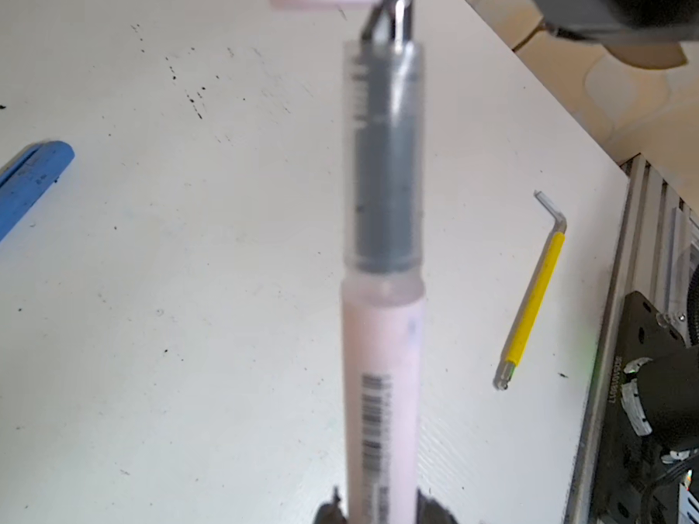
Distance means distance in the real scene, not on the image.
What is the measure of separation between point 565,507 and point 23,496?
0.287 meters

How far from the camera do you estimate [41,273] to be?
0.759 feet

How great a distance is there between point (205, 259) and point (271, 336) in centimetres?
5.0

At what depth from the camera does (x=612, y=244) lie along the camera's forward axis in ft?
1.551

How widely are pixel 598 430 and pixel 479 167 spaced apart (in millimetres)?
204

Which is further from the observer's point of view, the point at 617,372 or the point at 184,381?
the point at 617,372

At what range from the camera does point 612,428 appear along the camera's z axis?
0.360 metres

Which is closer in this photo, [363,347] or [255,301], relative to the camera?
[363,347]

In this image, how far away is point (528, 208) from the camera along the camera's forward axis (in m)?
0.428

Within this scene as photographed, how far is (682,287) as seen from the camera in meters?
0.505

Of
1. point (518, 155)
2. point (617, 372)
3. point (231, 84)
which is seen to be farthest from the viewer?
point (518, 155)

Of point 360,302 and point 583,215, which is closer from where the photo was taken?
point 360,302

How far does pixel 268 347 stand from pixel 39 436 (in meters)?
0.100

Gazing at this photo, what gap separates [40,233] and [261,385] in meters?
0.117

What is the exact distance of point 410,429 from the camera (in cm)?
7.4

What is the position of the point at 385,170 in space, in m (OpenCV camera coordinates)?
(0.005, -0.010, 0.062)

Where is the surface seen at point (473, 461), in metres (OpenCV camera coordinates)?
(0.073, 0.108, 0.302)

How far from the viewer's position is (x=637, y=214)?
1.700 ft

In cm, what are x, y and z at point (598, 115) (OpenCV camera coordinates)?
(29.4, -16.1, 58.6)

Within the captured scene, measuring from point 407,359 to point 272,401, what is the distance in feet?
0.658

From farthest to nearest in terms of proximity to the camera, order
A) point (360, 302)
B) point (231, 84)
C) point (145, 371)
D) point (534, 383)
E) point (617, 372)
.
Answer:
point (617, 372)
point (534, 383)
point (231, 84)
point (145, 371)
point (360, 302)

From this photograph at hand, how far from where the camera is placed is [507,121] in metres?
0.465

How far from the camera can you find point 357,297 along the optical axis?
68 millimetres
